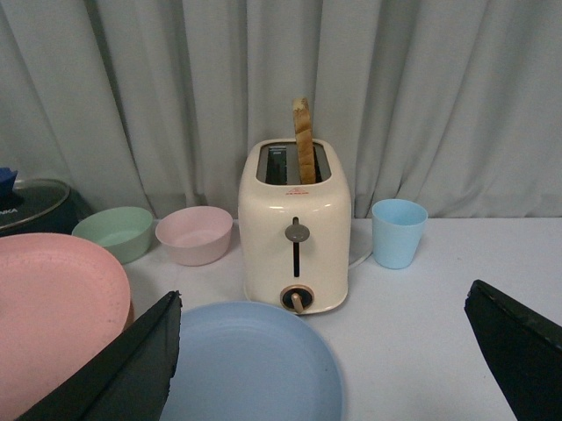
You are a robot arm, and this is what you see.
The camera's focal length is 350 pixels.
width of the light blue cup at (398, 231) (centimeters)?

The light blue cup at (398, 231) has a width of 6.7 centimeters.

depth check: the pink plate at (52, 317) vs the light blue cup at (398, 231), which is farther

Looking at the pink plate at (52, 317) and the light blue cup at (398, 231), the one further back is the light blue cup.

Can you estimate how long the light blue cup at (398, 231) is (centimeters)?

From one end to the other, the light blue cup at (398, 231) is roughly 10.2 centimeters.

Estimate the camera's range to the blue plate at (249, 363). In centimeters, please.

The z-distance from the camera to the blue plate at (249, 363) is 37.2 centimeters.

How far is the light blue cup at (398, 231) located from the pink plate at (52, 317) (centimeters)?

Measured point to point, the light blue cup at (398, 231) and the pink plate at (52, 317) are 43.3 centimeters apart.

